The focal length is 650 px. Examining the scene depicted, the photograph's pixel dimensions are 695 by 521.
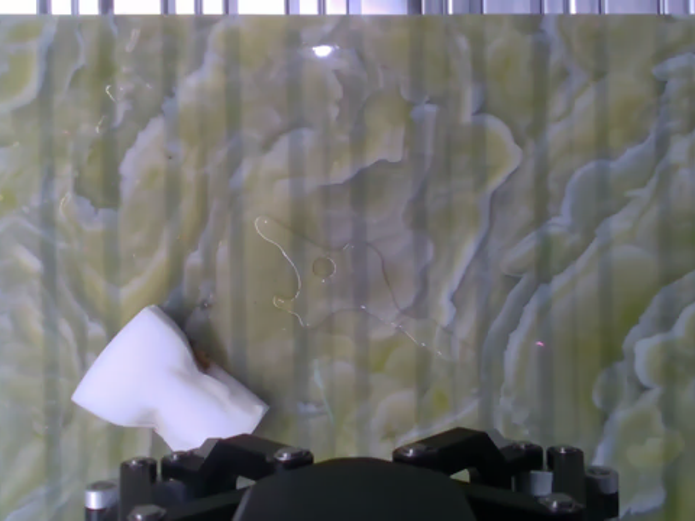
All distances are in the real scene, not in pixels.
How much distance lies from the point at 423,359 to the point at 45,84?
0.984 feet

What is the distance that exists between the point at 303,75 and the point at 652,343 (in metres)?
0.29

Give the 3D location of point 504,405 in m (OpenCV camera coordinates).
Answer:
(0.102, 0.095, 0.425)

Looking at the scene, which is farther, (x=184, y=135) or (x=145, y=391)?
(x=184, y=135)

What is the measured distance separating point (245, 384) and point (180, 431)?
0.164 ft

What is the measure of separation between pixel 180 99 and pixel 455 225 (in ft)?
0.64

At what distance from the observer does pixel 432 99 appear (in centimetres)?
42.3

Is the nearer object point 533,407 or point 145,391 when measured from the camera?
point 145,391

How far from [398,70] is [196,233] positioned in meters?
0.17

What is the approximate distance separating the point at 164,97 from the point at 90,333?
0.520ft

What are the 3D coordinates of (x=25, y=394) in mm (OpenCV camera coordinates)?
(-205, 85, 426)

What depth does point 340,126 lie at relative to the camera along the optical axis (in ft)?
1.39

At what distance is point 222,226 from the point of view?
42.5cm

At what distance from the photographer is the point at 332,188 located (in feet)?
1.39

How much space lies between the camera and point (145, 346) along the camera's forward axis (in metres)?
0.40

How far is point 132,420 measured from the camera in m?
0.40

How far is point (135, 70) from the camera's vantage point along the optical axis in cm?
42.4

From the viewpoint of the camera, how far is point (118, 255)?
42.5cm

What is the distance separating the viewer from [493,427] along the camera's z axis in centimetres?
42.5

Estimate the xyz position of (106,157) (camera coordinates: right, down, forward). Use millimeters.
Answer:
(-154, -66, 424)
